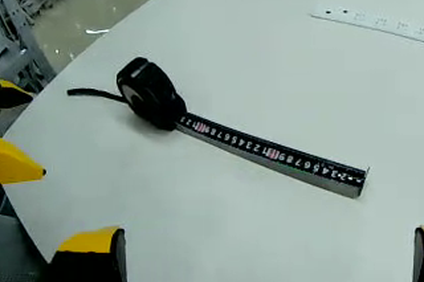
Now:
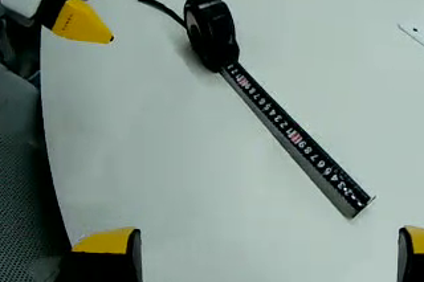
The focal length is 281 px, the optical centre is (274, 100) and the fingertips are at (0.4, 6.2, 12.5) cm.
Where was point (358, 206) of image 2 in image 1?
[359, 183]
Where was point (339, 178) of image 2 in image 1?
[329, 168]
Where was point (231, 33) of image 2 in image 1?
[171, 89]
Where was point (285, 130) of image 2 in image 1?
[260, 152]
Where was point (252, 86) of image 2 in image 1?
[211, 128]
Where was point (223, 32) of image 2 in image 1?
[163, 91]
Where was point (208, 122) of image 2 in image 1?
[187, 177]
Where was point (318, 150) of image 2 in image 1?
[299, 154]
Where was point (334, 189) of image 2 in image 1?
[330, 180]
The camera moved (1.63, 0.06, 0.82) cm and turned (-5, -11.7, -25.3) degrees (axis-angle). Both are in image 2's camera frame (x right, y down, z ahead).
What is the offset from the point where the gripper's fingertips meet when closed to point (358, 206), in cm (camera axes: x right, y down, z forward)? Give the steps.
Same point in image 1: (359, 183)
Lens distortion: too large to triangulate
Depth ~ 23.9 cm
Right of the camera ~ 7.8 cm
Down from the camera ~ 9.8 cm
Offset = (right, down, depth) - fingertips = (7.8, 9.8, 23.9) - (0.4, 6.2, 12.5) = (7.4, 3.6, 11.4) cm
If I closed now, would that point be between the fingertips? no
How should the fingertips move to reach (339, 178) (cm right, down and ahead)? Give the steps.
Same point in image 1: (329, 168)
Lens distortion: too large to triangulate
Depth ~ 25.8 cm
Right of the camera ~ 6.3 cm
Down from the camera ~ 7.4 cm
Offset = (right, down, depth) - fingertips = (6.3, 7.4, 25.8) - (0.4, 6.2, 12.5) = (5.9, 1.2, 13.3) cm
If I closed now, would that point be between the fingertips? no
